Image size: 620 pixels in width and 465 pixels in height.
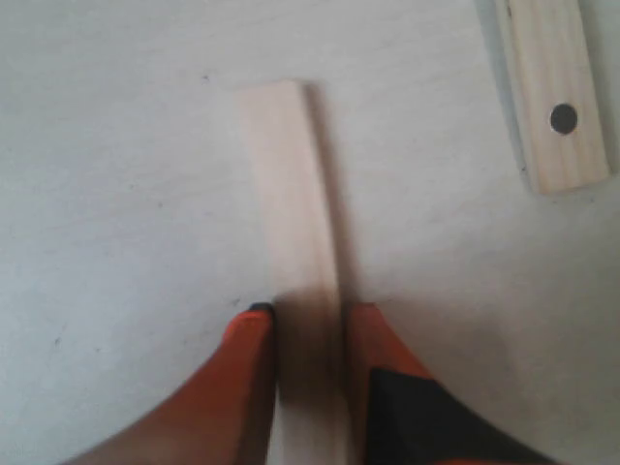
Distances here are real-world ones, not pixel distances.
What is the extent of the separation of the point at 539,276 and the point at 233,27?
0.326 feet

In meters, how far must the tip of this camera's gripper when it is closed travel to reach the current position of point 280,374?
0.012

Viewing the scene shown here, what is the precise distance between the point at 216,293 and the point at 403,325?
48mm

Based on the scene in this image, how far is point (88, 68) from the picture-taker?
0.398 ft

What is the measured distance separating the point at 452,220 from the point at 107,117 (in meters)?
0.091

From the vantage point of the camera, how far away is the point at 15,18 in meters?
0.121

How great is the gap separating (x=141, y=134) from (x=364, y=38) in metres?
0.061

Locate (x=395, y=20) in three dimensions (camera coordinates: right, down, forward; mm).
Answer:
(22, -48, 121)

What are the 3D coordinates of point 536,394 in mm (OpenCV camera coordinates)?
(58, 46, 122)

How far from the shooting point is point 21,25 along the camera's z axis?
12.1cm

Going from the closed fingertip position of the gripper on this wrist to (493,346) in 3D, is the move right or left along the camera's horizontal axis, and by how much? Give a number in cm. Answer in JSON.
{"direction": "right", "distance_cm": 4.5}

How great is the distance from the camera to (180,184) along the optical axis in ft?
0.398

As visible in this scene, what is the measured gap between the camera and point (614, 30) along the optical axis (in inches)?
4.80

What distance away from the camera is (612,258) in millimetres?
122

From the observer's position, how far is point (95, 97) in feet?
0.398

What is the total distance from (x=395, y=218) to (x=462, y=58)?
4.3cm

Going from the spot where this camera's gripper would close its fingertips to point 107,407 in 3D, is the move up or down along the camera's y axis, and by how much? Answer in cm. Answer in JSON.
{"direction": "down", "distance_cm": 1.8}

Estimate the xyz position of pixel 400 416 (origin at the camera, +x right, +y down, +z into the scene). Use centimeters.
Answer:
(1.5, 3.3, 7.6)

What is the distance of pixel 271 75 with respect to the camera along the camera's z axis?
120 millimetres

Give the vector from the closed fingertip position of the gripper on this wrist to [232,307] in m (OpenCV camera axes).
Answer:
(-0.021, -0.008, 0.000)

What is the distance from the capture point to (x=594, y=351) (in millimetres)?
122

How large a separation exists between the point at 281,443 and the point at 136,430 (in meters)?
0.056
